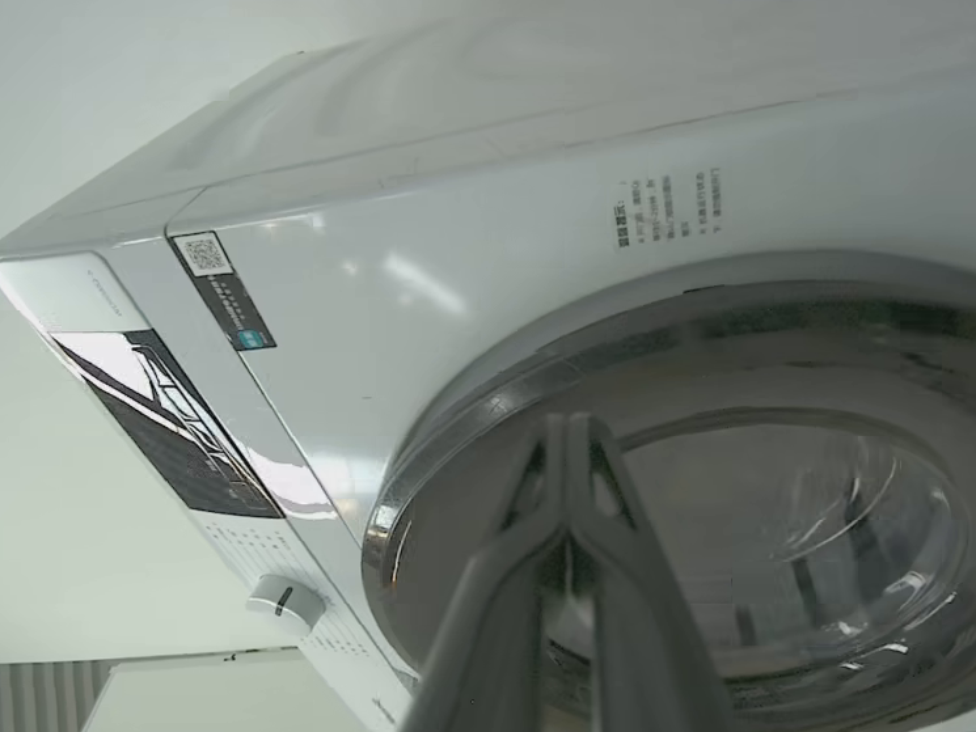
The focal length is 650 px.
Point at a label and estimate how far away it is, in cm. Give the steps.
Location: (201, 249)
Edges: (191, 235), (254, 348)
Size in the image = √((254 - 191)² + (348 - 235)²) = 129 px
True size ≈ 6.2 cm
Distance from the camera = focal length × true size / size in the image = 650 × 6.2 / 129 = 31.2 cm
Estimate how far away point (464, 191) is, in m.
0.278
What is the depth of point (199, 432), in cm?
38.2
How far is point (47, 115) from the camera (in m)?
0.771
